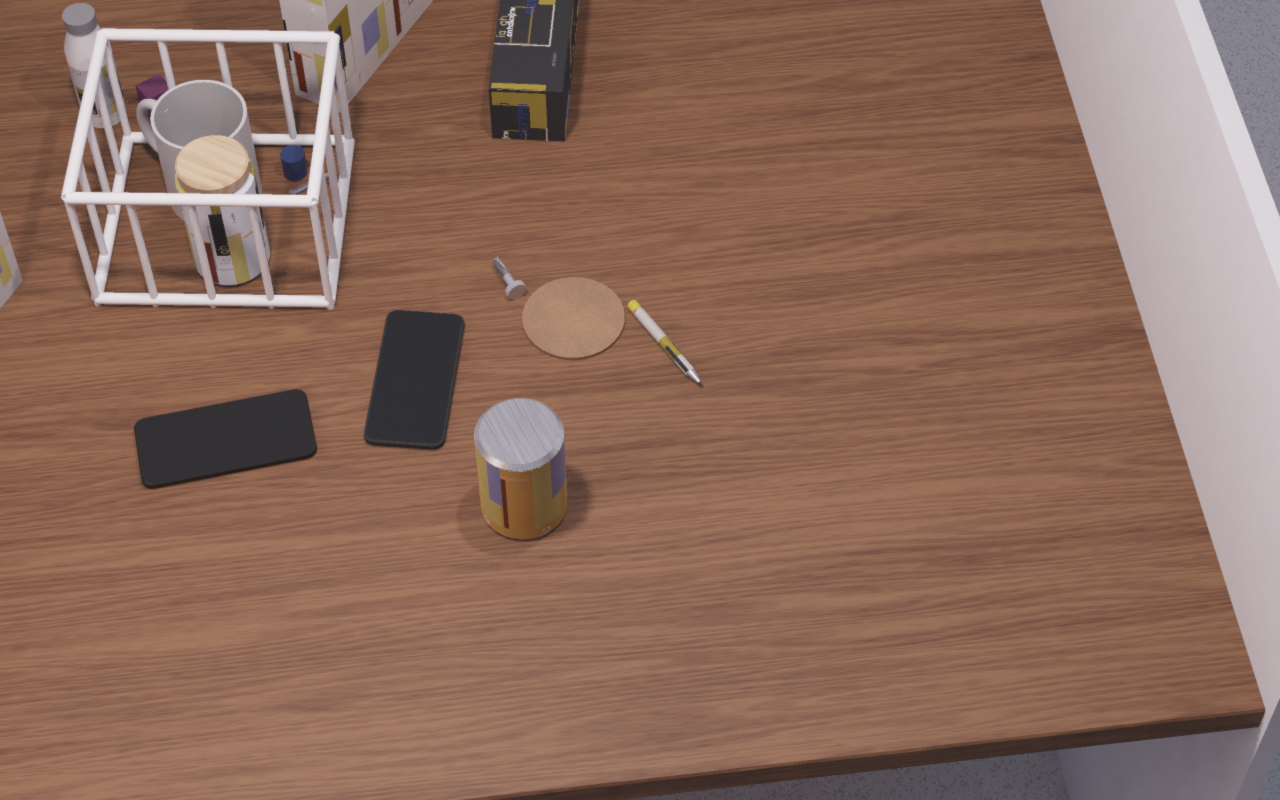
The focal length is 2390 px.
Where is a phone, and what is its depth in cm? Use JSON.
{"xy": [414, 380], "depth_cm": 211.9}
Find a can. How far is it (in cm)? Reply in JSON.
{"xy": [521, 468], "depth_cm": 194.2}
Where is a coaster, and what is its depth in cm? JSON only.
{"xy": [573, 318], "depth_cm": 216.5}
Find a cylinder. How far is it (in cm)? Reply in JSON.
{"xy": [293, 162], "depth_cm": 224.8}
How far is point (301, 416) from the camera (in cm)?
209.6
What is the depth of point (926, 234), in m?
2.23
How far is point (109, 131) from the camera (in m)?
2.21
